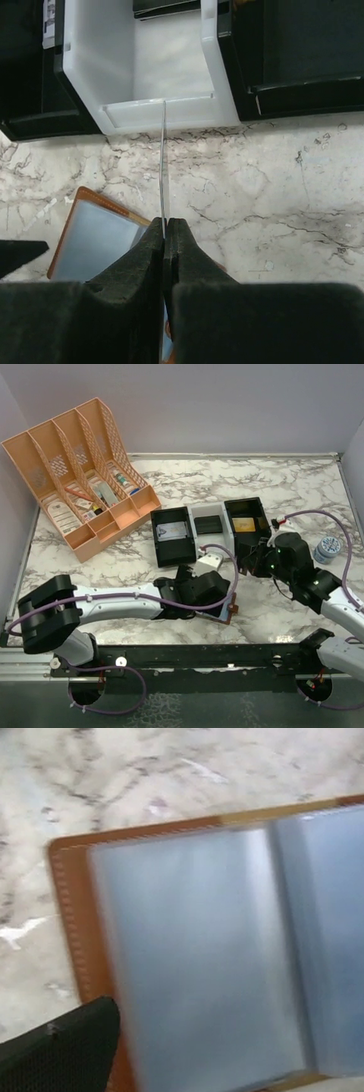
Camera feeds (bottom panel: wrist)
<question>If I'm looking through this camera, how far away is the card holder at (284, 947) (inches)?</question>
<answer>The card holder at (284, 947) has a depth from the camera of 7.5 in.</answer>
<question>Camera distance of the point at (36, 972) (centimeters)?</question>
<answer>The estimated depth of the point at (36, 972) from the camera is 20.9 cm.</answer>
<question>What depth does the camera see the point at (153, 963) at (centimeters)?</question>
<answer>Looking through the camera, the point at (153, 963) is about 17.9 cm away.</answer>
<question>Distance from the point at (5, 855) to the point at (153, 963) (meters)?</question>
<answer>The straight-line distance between the point at (153, 963) and the point at (5, 855) is 0.069 m.</answer>
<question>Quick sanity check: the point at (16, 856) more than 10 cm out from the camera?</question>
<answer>Yep.</answer>
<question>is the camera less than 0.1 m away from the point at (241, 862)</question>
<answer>Nope.</answer>
